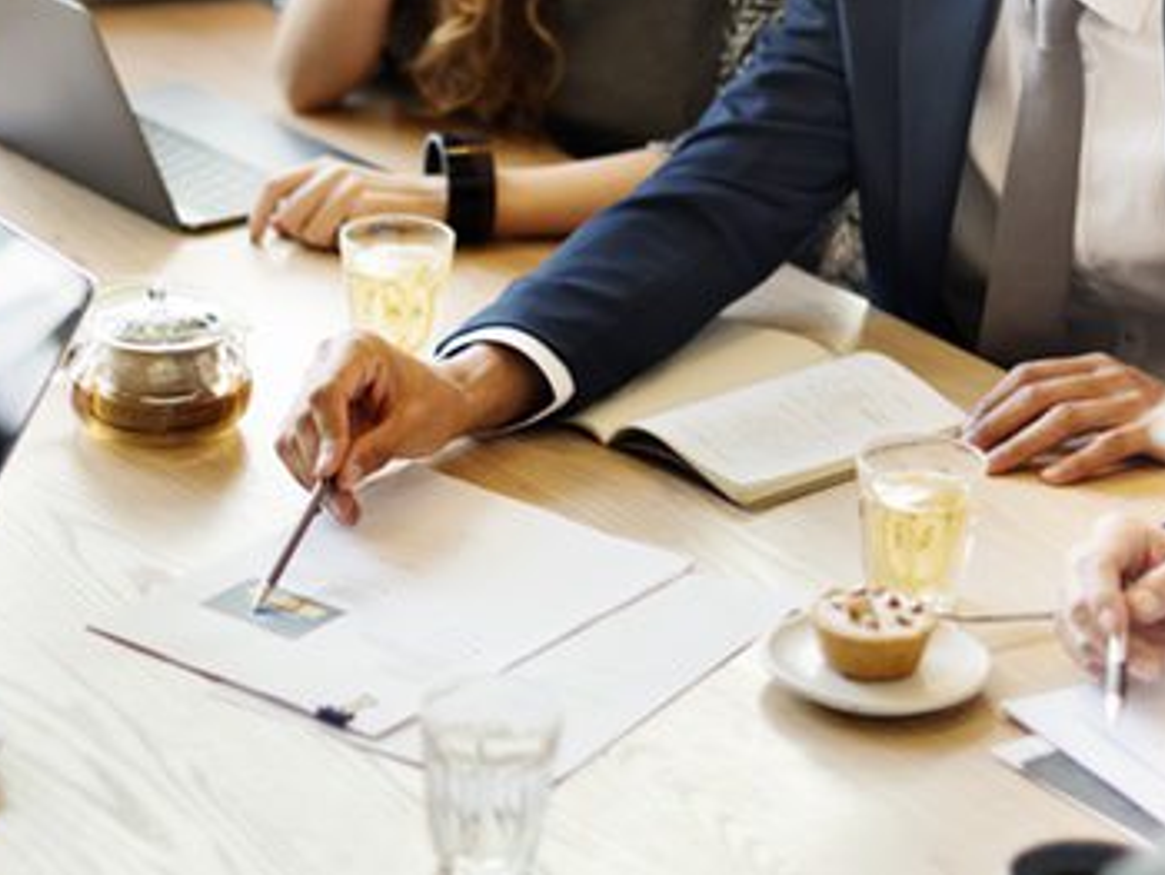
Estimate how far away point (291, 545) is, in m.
1.65
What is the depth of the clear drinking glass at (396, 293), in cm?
196.7
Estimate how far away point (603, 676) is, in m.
1.51
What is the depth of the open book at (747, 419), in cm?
184.1
